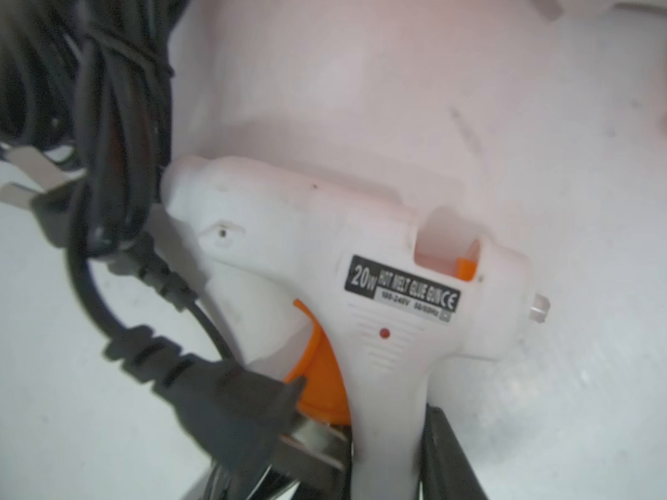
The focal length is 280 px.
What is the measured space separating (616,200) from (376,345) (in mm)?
70

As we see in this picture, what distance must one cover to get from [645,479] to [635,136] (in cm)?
8.9

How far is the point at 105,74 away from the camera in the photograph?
73 millimetres

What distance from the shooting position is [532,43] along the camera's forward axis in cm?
7.0

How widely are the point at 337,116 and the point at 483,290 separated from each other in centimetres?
6.7

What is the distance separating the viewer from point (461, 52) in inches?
3.03

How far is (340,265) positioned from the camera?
70 millimetres

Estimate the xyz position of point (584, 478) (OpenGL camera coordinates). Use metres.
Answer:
(0.078, -0.066, -0.080)

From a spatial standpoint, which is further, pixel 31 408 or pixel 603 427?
pixel 31 408

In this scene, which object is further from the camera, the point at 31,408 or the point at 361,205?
the point at 31,408

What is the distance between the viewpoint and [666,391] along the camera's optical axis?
0.220 feet

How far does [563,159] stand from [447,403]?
81 millimetres

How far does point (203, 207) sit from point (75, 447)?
179mm

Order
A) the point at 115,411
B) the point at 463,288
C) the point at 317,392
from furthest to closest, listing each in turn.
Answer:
the point at 115,411
the point at 317,392
the point at 463,288

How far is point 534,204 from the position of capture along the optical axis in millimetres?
75

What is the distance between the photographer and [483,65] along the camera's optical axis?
2.96 inches

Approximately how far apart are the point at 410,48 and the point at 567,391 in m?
0.106

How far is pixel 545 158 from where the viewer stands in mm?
72

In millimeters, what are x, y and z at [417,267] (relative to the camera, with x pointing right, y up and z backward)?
(21, -4, -66)

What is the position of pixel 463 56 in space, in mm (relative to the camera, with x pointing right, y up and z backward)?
(37, 51, -77)

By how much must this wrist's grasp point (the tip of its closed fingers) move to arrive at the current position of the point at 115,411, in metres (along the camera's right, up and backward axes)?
(-0.128, -0.029, -0.065)

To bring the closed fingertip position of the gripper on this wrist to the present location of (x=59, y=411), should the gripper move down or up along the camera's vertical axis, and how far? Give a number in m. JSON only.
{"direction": "down", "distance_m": 0.031}

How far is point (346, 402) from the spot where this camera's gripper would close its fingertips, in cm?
1.7

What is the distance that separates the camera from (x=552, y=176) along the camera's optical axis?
7.2 centimetres

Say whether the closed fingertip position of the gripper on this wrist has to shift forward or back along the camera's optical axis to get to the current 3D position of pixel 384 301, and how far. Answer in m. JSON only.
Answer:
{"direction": "back", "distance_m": 0.025}

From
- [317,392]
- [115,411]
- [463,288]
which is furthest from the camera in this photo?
[115,411]

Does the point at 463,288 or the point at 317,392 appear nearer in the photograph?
the point at 463,288
